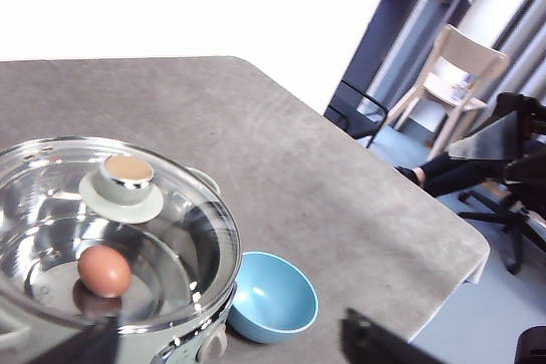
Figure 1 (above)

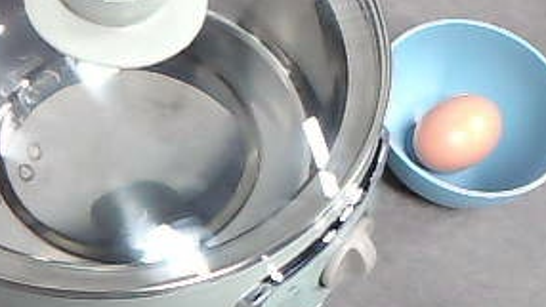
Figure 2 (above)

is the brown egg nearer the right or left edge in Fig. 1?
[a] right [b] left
b

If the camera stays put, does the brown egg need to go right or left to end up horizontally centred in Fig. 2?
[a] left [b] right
a

